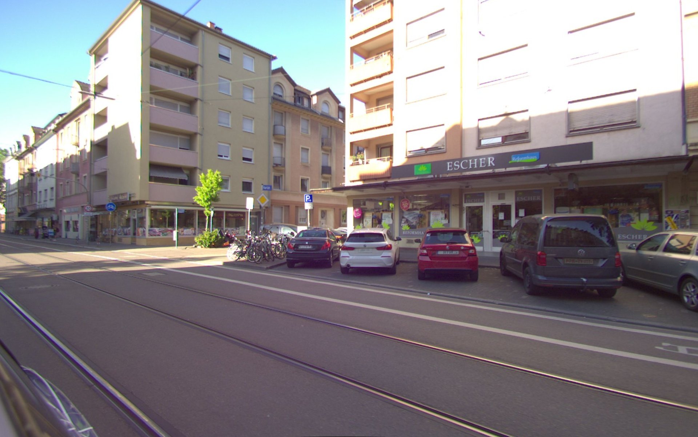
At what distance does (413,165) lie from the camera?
16.9 m

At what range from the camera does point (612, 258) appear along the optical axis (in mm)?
7326

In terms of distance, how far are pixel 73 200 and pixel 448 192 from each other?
43.0 m

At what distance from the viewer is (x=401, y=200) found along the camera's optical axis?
1958 centimetres

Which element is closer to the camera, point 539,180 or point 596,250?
point 596,250

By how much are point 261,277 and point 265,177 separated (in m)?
24.6

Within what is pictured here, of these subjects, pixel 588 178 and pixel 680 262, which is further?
pixel 588 178

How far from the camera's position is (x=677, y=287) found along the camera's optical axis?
724cm

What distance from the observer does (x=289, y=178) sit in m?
37.9

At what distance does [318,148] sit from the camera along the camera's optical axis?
136 ft

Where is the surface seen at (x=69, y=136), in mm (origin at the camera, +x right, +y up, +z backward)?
(-32116, 9194, -42600)

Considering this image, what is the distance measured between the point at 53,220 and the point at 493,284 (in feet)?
179

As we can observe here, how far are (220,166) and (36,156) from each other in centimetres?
4425

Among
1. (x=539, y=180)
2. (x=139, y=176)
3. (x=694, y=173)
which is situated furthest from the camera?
(x=139, y=176)

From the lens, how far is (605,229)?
24.4 ft

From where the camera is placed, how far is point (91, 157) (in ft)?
112

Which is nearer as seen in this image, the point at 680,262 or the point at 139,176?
the point at 680,262

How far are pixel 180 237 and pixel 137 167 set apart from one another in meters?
6.09

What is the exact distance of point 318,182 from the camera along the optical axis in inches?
1623

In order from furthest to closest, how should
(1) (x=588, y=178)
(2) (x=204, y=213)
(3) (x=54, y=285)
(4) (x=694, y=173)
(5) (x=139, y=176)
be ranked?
(2) (x=204, y=213), (5) (x=139, y=176), (1) (x=588, y=178), (4) (x=694, y=173), (3) (x=54, y=285)

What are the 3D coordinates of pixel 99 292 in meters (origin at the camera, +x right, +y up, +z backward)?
(-5.63, -1.68, -8.37)

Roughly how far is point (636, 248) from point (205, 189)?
85.7ft

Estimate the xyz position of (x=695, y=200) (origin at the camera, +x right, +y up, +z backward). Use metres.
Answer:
(11.74, 0.54, -12.12)
